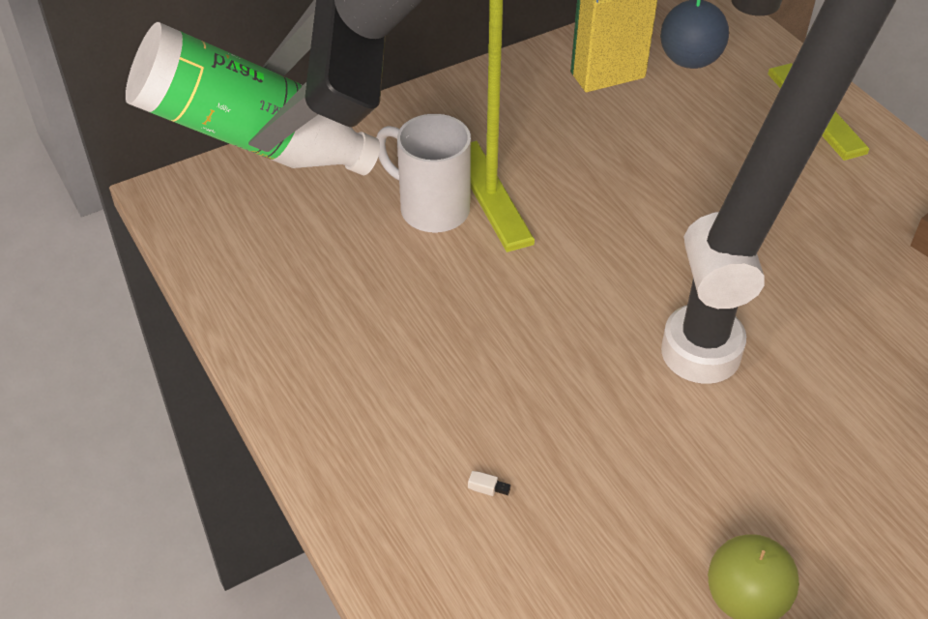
For this image, is the camera closer to the mug @ (x=431, y=181) or not, when compared with the plug @ (x=487, y=484)?
No
how far away is the bottle @ (x=235, y=102) from the camera in this shot
Approximately 80.6 cm.
How do the ball @ (x=694, y=34) and the surface at (x=714, y=274) compare, which is closer to the camera?
It's the surface at (x=714, y=274).
Along the viewing direction, how far away is the surface at (x=203, y=96)?
The depth is 79.6 cm.
